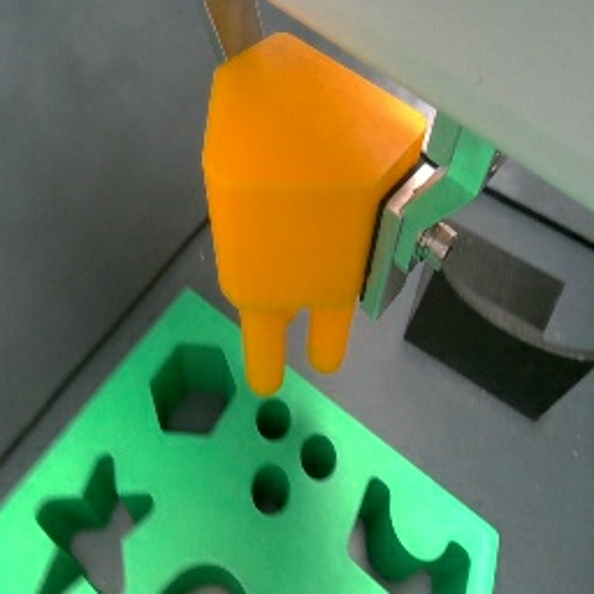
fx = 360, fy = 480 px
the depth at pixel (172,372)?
248 millimeters

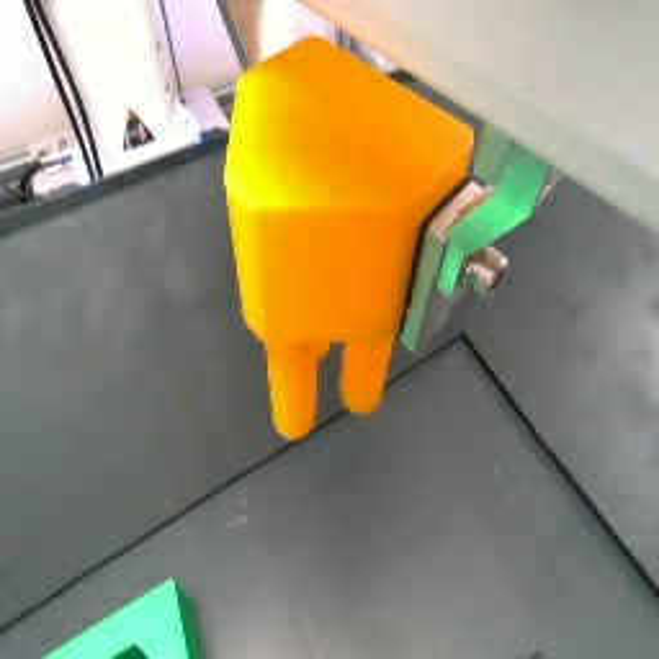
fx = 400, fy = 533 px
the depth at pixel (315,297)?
115 millimeters

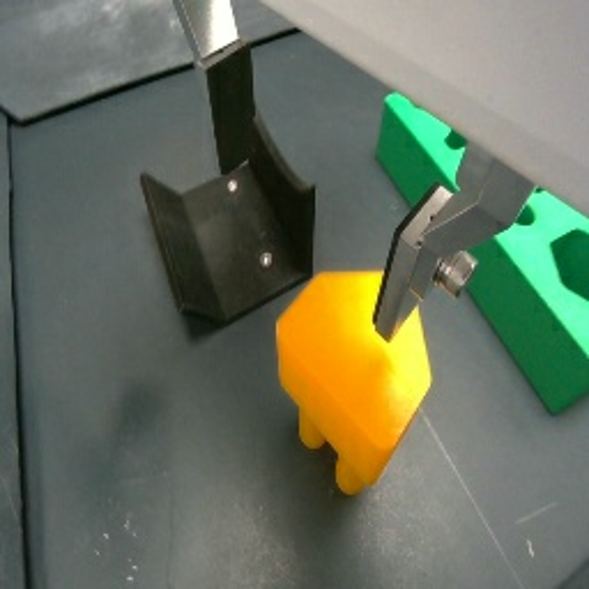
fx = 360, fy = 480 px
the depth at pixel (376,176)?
354 millimeters

